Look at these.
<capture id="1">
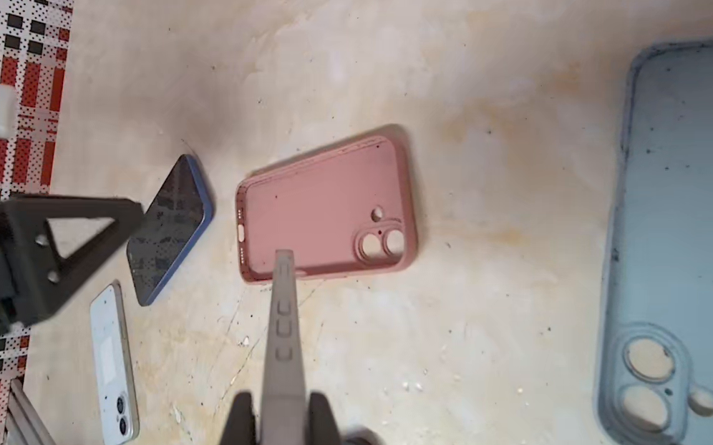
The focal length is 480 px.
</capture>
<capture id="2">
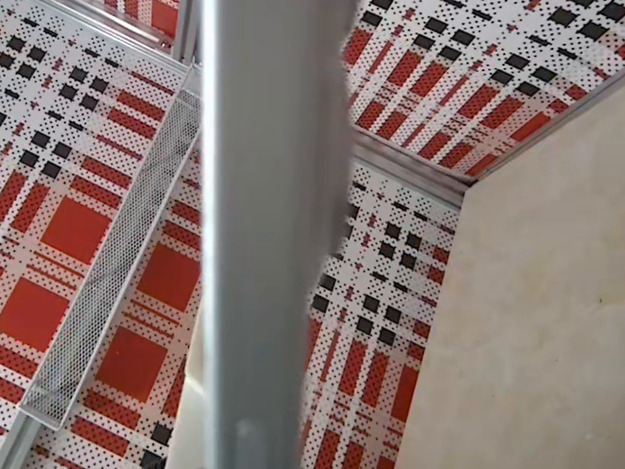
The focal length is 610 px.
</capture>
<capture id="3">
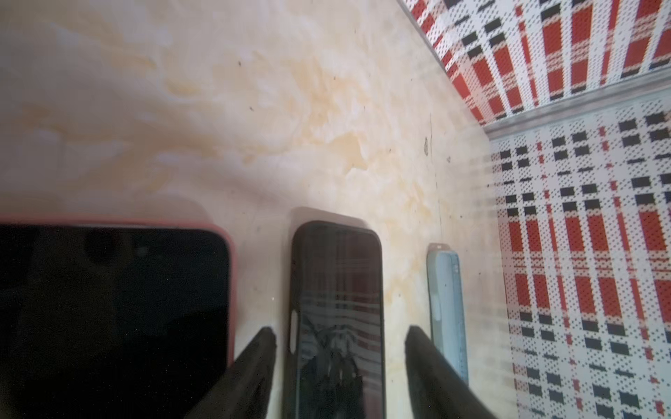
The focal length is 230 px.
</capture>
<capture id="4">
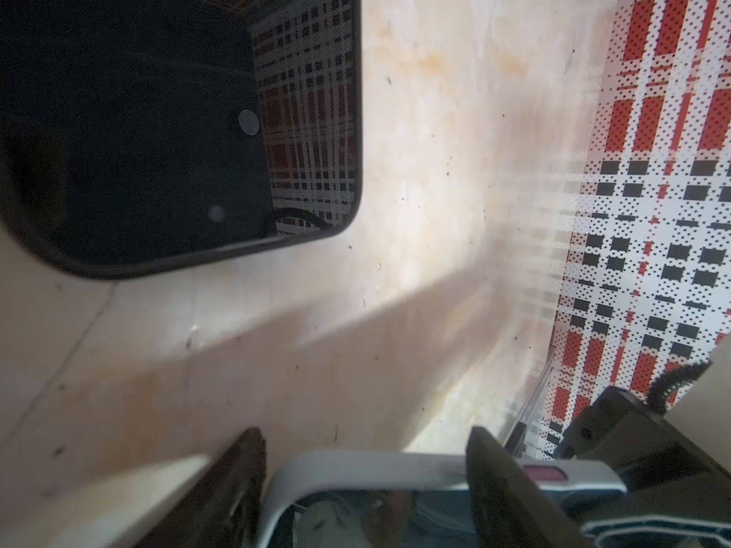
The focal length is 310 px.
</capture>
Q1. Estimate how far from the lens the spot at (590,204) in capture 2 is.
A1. 595 millimeters

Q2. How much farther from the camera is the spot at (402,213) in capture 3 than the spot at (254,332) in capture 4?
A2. 129 millimeters

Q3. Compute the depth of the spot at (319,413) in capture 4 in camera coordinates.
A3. 118 millimeters

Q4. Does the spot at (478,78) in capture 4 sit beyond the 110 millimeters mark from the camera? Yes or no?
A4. yes

